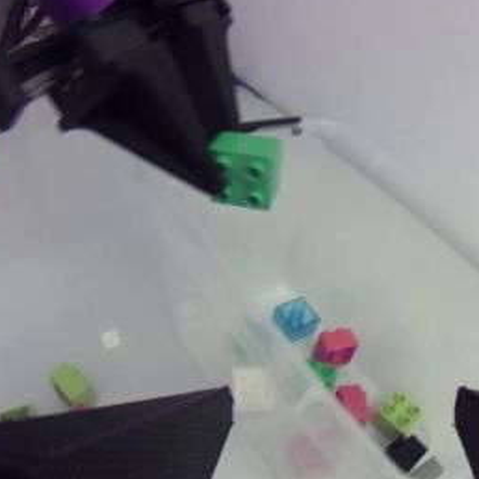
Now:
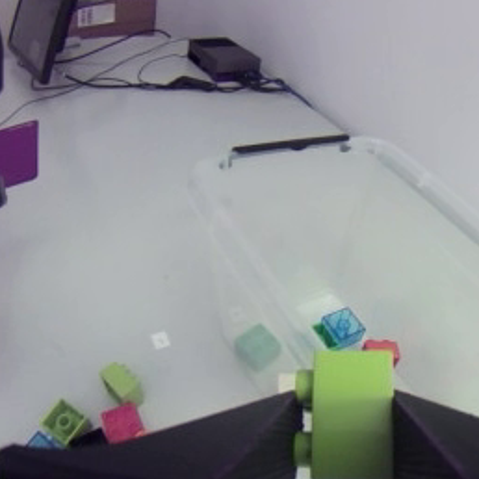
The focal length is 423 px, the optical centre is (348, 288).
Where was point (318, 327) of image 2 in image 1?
[272, 318]
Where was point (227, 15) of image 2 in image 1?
hidden
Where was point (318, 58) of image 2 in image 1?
[268, 50]
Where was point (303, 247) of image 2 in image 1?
[253, 237]
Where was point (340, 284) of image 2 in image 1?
[293, 274]
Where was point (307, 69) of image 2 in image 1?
[257, 62]
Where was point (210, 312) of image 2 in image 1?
[161, 309]
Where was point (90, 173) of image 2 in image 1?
[38, 172]
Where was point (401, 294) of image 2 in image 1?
[357, 281]
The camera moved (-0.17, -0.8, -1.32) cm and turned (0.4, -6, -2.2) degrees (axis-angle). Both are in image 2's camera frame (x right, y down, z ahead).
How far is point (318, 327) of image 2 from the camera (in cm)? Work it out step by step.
In image 1: (272, 318)
Lens distortion: small
Without the rotation = (272, 318) rotated by (-0.4, 6, 2.2) degrees = (316, 318)
Shift in y = 318 - 327 = -9 px, too small to triangulate
Estimated depth: about 40.5 cm
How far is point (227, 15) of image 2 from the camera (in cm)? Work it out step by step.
In image 1: hidden, so can't triangulate
Estimated depth: about 106.7 cm
